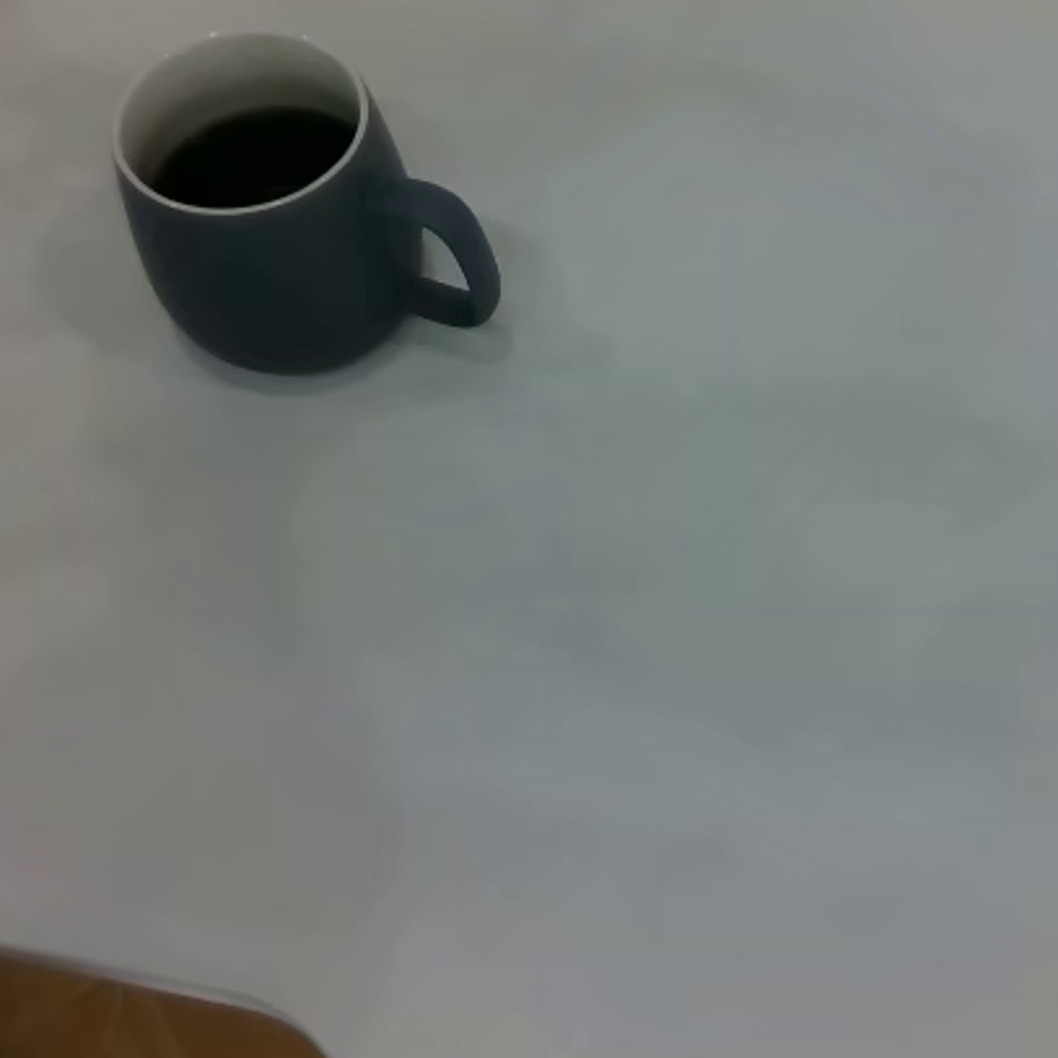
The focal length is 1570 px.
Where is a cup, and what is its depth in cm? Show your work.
Position in the image: (286, 252)
Edge pixels: (249, 34), (349, 364)
Size in pixels = √((349 − 249)² + (364 − 34)²) = 345 px
Physical size ≈ 11.6 cm
Distance = focal length × physical size ÷ size in pixels = 1570 × 11.6 ÷ 345 = 52.8 cm
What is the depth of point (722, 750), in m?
0.50
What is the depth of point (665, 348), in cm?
57.8
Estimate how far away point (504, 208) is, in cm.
60.9
